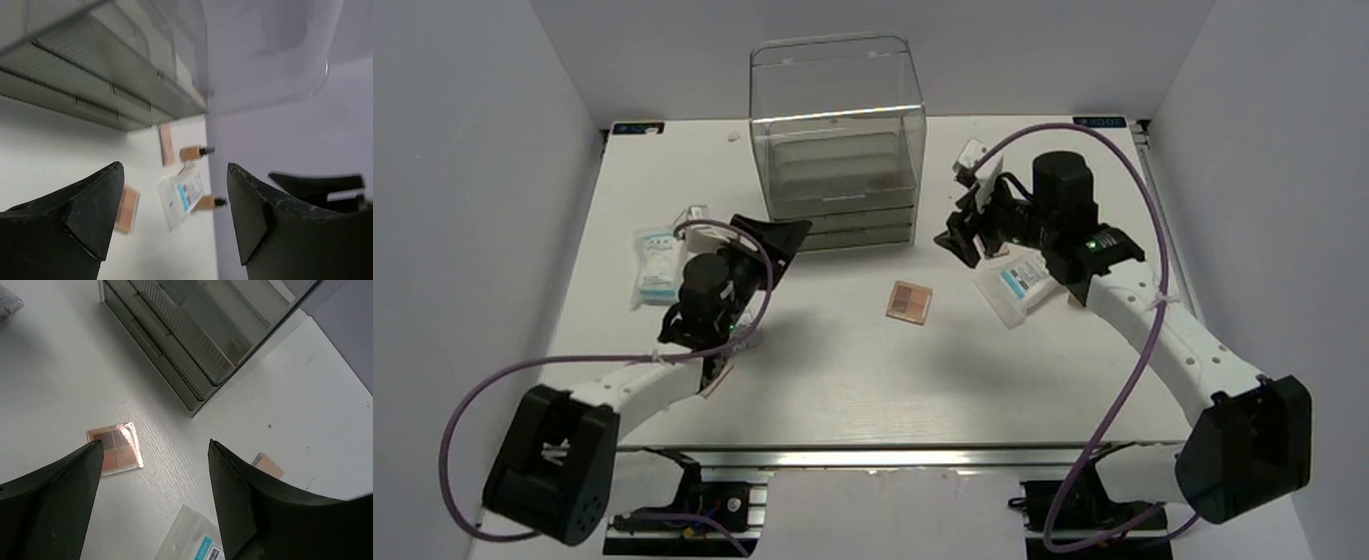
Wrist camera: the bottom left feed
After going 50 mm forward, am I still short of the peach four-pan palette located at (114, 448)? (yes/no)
Yes.
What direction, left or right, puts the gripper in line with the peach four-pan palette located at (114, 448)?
Left.
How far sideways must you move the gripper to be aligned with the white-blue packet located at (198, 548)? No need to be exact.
48 mm to the right.
